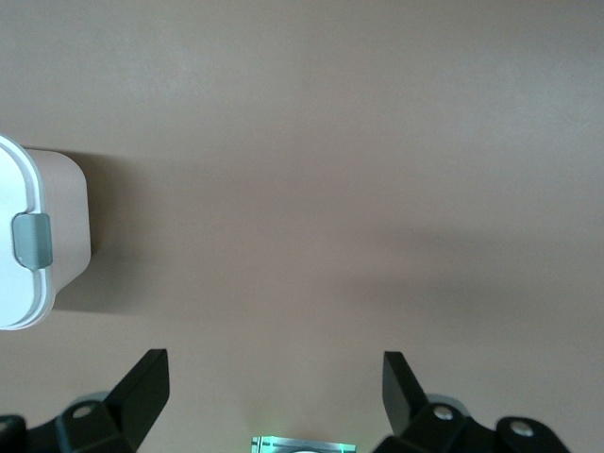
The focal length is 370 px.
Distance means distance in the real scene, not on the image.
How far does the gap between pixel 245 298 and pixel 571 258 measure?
529mm

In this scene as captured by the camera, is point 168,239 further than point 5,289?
Yes

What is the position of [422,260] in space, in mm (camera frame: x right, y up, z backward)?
(188, -53, -583)

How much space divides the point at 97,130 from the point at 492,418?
818 mm

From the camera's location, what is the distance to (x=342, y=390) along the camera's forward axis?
642 mm

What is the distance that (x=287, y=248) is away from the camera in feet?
1.896

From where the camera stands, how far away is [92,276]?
0.590m

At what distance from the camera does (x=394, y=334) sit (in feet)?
2.016

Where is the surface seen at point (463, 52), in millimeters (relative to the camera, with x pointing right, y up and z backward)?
(223, 246, -507)

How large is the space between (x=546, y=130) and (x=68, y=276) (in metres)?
0.717

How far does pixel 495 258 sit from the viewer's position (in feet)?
1.905

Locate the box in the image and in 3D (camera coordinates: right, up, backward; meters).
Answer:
(27, 236), at (-0.315, -0.010, -0.412)

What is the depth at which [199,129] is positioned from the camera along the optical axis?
534 millimetres

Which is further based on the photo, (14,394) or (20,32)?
(14,394)

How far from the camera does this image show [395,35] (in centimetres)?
50.1

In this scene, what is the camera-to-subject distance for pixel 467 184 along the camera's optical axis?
0.552 metres

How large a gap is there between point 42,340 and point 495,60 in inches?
33.15

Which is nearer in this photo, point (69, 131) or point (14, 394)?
point (69, 131)
